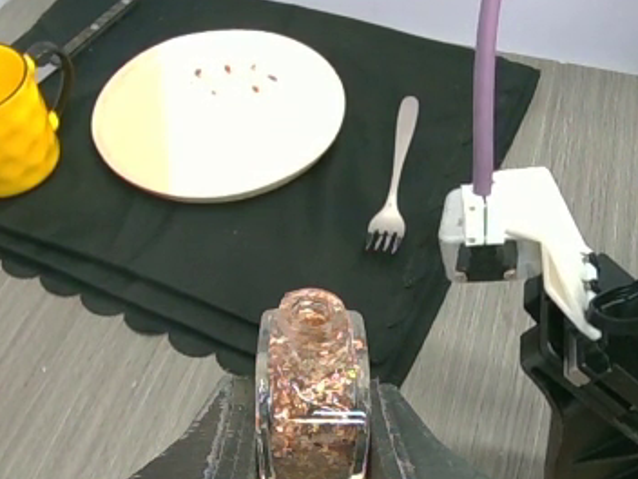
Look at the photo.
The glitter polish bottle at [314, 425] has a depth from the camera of one hundred sixteen millimetres.
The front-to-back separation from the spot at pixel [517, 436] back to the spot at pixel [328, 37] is two hundred fifty millimetres.
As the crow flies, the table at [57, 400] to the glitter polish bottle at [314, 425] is three hundred eighty-five millimetres.
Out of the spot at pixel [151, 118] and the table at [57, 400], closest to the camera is the table at [57, 400].
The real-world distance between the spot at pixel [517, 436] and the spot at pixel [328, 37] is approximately four hundred nine millimetres.
